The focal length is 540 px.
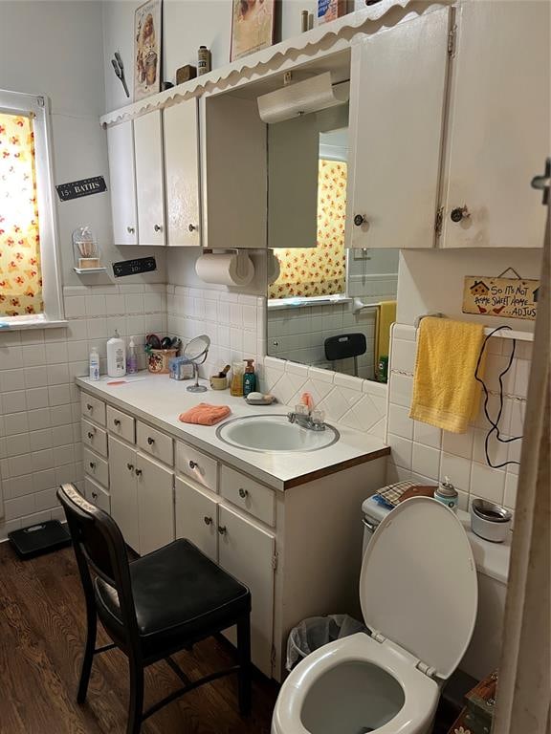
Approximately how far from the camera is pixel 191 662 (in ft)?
6.82

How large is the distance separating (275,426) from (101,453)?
3.52 ft

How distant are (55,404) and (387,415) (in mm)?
1900

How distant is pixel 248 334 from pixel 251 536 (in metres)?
1.09

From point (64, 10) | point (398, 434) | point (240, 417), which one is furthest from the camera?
point (64, 10)

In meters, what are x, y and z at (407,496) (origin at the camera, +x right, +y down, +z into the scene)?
(0.43, 0.42, 1.74)

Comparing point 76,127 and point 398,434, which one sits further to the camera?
point 76,127

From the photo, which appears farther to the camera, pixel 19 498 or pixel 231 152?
pixel 19 498

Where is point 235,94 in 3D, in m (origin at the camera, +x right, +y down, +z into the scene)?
(-0.17, -1.14, 2.25)

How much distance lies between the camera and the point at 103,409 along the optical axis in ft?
9.06

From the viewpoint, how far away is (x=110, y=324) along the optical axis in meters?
3.09

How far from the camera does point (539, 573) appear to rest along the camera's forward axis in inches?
21.5

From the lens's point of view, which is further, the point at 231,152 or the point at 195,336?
the point at 195,336

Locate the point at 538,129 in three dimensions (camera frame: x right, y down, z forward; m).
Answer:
(0.59, -0.53, 1.21)

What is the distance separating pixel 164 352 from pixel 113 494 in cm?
83

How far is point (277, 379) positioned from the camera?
253 centimetres

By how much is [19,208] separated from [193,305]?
100 centimetres

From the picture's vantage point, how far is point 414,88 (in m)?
1.45

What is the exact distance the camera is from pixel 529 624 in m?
0.56

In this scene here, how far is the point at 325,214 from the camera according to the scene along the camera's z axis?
7.34 ft

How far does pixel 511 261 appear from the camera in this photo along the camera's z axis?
60.4 inches

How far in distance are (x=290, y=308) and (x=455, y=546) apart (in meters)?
1.31

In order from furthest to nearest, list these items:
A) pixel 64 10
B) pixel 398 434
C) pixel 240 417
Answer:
pixel 64 10 > pixel 240 417 > pixel 398 434
